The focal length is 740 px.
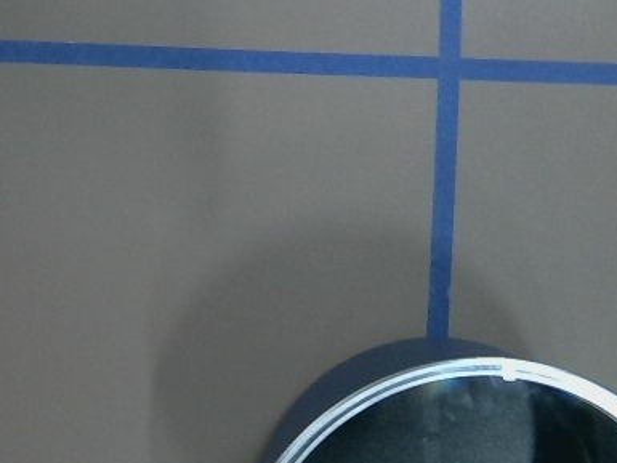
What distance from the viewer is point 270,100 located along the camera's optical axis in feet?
1.115

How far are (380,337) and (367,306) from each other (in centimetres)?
1.5

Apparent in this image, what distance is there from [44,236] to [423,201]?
175mm

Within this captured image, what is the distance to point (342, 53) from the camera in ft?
1.116

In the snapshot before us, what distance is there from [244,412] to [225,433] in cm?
1.3

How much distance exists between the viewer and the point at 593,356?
350mm

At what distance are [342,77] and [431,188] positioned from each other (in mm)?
66

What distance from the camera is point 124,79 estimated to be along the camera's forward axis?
0.337 metres

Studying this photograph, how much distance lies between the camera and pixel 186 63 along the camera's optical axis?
13.29 inches

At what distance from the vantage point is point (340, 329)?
34.5 cm

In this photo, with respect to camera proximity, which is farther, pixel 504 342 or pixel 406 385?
pixel 504 342

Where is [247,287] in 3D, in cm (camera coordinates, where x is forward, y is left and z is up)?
(34.3, 2.8, -2.6)

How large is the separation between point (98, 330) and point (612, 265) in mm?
240

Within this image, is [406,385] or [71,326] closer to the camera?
[406,385]

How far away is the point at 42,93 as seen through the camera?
336 millimetres

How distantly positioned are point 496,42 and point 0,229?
24.3 centimetres

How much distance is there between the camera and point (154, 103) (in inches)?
13.31

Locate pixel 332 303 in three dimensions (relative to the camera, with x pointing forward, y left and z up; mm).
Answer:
(345, -11, -33)

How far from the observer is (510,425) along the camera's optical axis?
0.333 metres

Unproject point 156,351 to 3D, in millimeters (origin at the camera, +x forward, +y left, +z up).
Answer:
(343, 70, -55)

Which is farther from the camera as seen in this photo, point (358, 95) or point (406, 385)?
point (358, 95)
